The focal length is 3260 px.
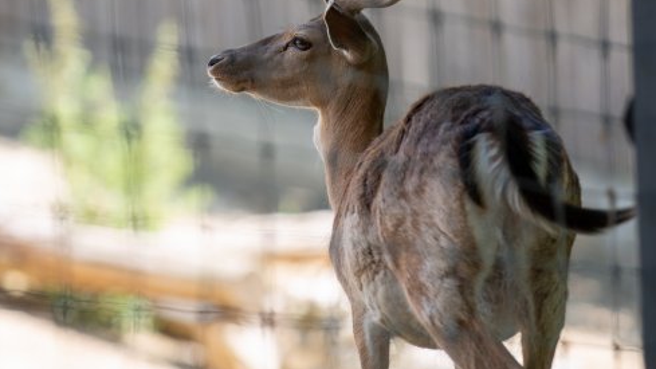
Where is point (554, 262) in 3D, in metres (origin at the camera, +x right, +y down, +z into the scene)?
(0.57, 0.20, 8.20)

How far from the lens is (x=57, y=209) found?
56.6 ft

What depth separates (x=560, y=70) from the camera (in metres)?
28.9

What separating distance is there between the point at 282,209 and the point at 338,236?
16227 mm

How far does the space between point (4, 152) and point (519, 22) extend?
575 centimetres

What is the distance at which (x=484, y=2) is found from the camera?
94.9ft

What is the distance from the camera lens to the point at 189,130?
980 inches

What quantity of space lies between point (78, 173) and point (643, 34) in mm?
16412

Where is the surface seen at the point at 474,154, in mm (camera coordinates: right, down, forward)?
(353, -71, 7863)

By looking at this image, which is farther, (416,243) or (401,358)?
(401,358)

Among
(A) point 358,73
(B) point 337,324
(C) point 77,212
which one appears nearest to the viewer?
(A) point 358,73

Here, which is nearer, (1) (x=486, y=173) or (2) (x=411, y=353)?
(1) (x=486, y=173)

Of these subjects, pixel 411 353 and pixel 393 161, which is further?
pixel 411 353

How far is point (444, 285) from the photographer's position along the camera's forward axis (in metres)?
8.02

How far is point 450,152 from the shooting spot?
805cm

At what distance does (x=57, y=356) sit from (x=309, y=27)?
7248 mm

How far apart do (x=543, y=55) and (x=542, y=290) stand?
65.9 ft

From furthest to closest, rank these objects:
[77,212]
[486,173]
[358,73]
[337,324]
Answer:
[77,212], [337,324], [358,73], [486,173]

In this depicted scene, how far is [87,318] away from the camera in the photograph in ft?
63.3

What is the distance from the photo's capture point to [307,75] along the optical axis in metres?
10.9

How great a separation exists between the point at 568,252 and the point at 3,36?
20471 millimetres

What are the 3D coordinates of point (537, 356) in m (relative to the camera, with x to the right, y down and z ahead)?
(0.52, 0.43, 8.11)

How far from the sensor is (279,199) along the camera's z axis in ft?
86.9
